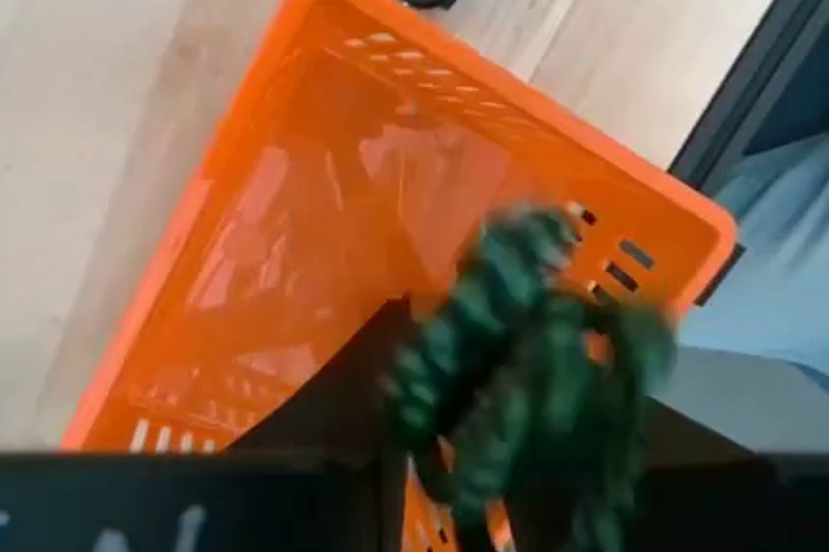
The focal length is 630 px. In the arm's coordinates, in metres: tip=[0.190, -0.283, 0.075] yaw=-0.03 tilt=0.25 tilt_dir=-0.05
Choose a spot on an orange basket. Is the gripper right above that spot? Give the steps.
Orange basket: pixel (383, 138)
Spot straight below the gripper: (357, 196)
Error right in the image ~ 0.007 m
Error up in the image ~ 0.017 m
Image right, in the arm's axes = (cos(yaw), sin(yaw)) = (cos(-0.03), sin(-0.03)) = (1.000, -0.030)
Image up, in the arm's axes = (-sin(yaw), cos(yaw)) = (0.030, 1.000)
Move = error right * image right + error up * image up = 0.007 * (1.000, -0.030) + 0.017 * (0.030, 1.000) = (0.008, 0.017) m
Goal = tip + move = (0.190, -0.283) + (0.008, 0.017) = (0.198, -0.266) m
Distance to move = sqrt(0.008**2 + 0.017**2) = 0.019 m
Lined up (within 0.02 m)? 0.019 < 0.02, so yes
